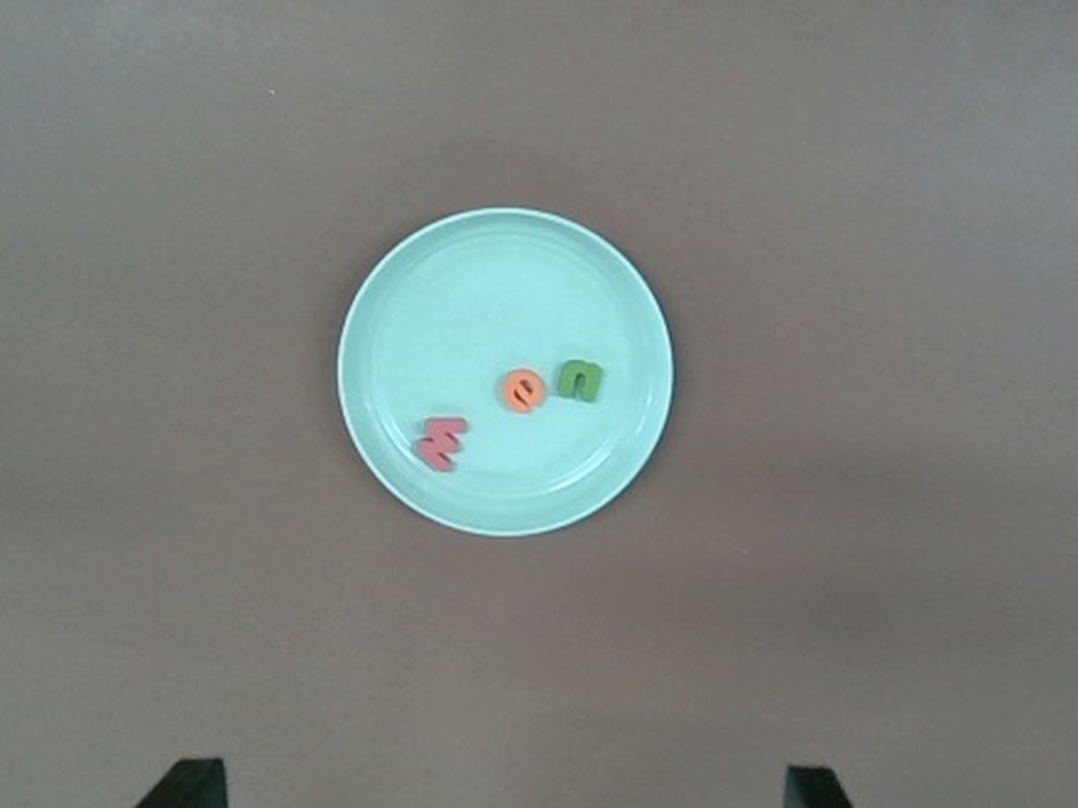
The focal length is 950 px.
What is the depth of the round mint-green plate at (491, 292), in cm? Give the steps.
Real span ≈ 19.8 cm
Edges: (339, 372), (672, 372)
Apparent span = 672 - 339 = 333 px
Distance from the camera = focal length · real span / apparent span = 950 · 19.8 / 333 = 56.5 cm
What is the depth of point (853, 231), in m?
0.576
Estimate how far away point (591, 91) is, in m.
0.547
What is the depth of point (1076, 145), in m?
0.568
